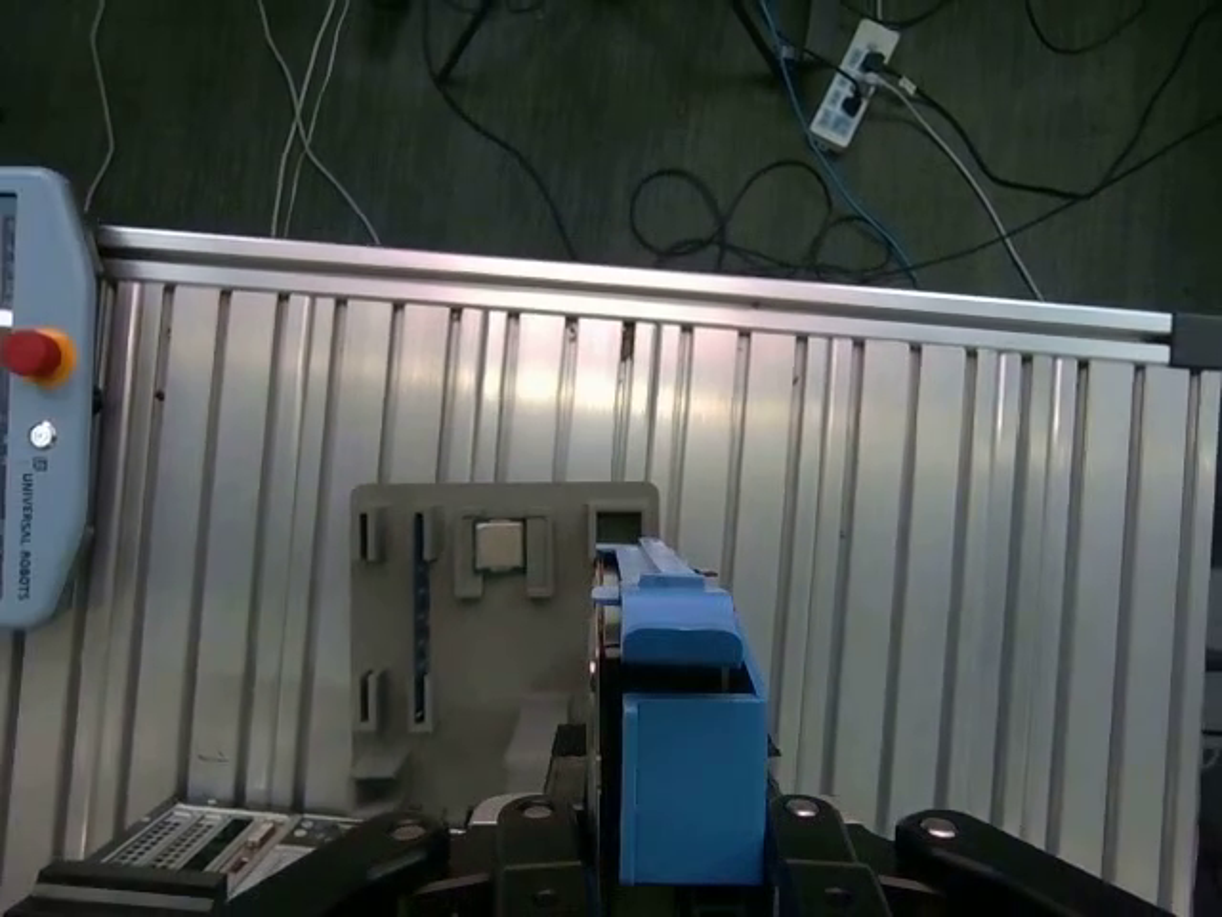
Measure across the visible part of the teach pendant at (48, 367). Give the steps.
Real size ≈ 28.7 cm
Opposite edges: (48, 170), (48, 618)
Apparent size = 618 − 170 = 448 px
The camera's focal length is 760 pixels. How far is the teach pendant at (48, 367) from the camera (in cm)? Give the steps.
Depth = focal length × real size / apparent size = 760 × 28.7 / 448 = 48.7 cm
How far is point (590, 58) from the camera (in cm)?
137.9
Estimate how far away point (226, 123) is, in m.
1.385
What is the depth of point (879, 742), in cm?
51.7
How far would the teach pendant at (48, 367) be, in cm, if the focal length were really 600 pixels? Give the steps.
Depth = focal length × real size / apparent size = 600 × 28.7 / 448 = 38.4 cm
